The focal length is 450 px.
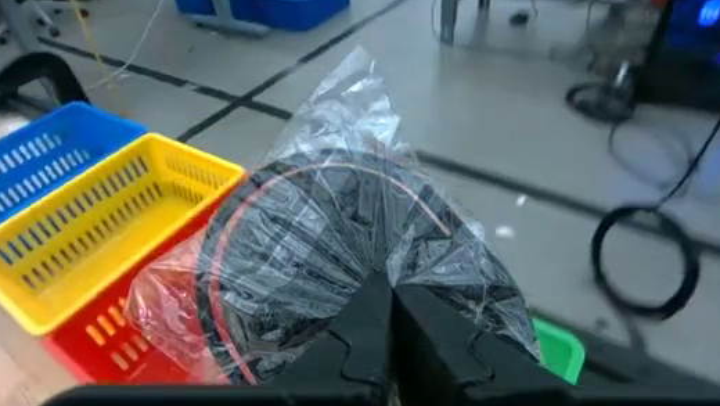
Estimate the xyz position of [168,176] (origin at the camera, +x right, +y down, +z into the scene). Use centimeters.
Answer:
(-15.5, -2.1, 35.5)

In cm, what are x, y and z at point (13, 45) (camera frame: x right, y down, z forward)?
(-214.7, -97.6, 268.4)

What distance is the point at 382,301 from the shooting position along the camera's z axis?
88mm

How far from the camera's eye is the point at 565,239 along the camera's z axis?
1.417 metres

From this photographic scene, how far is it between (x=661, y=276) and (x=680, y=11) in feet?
3.777

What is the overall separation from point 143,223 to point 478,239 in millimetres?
306

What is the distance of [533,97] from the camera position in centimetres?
207.2

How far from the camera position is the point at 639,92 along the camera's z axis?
6.564ft

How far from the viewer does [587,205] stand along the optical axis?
1.524 metres

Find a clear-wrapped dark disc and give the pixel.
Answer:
(312, 234)

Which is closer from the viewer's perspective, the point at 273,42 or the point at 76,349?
the point at 76,349

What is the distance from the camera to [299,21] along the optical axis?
2.757 m

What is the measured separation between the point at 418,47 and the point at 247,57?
38.95 inches

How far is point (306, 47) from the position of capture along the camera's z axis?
2642 millimetres

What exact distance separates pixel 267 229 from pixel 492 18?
9.964ft

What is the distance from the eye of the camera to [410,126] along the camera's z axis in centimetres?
195.6

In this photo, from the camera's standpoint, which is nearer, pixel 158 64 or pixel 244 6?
pixel 158 64
